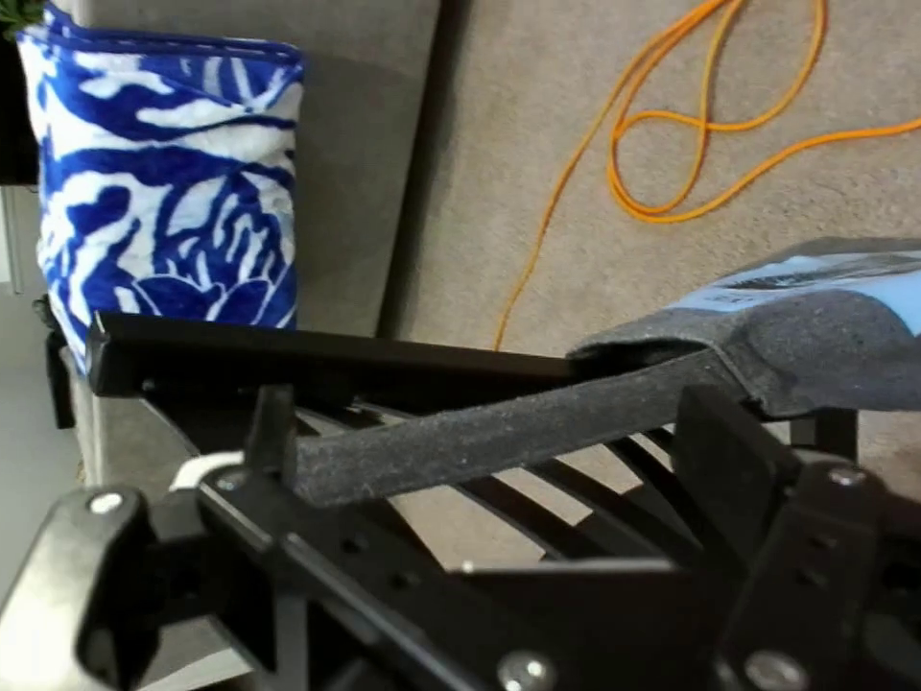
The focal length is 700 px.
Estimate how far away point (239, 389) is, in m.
0.276
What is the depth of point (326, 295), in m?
1.577
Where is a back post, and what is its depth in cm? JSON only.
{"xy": [316, 359], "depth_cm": 28.8}
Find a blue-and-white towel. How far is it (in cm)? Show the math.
Location: (171, 181)
Edges: (38, 187), (293, 163)
Size in the image = sqrt((293 - 38)^2 + (187 - 163)^2) = 256 px
True size: about 43.5 cm
Distance = focal length * true size / size in the image = 700 * 43.5 / 256 = 118.9 cm
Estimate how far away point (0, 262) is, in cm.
433.3
